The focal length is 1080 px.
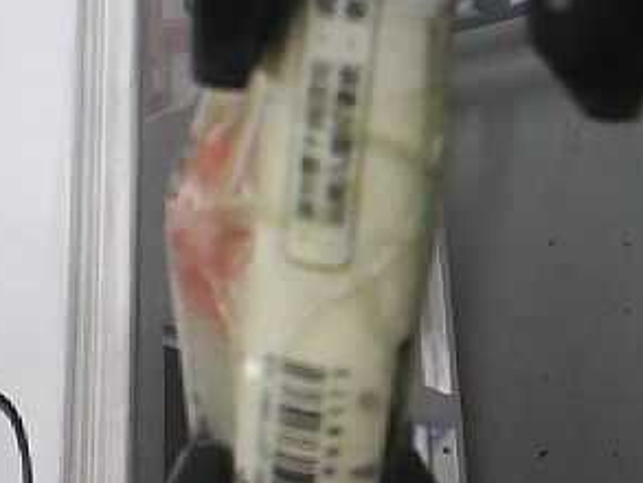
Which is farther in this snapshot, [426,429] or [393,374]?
[426,429]

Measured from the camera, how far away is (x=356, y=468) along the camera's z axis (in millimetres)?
93

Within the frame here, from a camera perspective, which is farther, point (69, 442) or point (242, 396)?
point (69, 442)

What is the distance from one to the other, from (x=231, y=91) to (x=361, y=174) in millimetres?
13

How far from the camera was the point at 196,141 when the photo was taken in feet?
0.317

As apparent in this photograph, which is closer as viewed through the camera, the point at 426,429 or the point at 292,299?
the point at 292,299

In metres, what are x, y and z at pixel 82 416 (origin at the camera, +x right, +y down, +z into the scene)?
(-0.064, 0.047, 0.291)

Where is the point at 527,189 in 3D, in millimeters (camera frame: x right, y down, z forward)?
(217, -54, 1141)

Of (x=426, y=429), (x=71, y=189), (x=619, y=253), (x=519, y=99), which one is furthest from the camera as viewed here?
(x=519, y=99)

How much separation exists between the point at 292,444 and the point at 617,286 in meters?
1.029

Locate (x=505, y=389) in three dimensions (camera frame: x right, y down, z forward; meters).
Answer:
(0.185, 0.148, 1.092)

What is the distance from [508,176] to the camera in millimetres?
1155

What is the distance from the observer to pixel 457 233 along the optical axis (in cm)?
116.0

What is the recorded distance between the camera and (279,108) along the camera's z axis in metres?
0.083

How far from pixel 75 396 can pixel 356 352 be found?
21.7 cm

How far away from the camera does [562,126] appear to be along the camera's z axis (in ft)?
3.756

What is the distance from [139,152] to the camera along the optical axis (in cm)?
32.3

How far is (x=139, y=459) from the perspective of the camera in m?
0.300

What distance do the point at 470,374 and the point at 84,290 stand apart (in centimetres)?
84.7

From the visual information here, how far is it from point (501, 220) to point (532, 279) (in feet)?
0.240

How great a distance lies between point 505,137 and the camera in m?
1.168

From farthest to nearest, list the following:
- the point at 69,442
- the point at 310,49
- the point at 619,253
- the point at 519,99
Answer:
the point at 519,99 > the point at 619,253 > the point at 69,442 > the point at 310,49
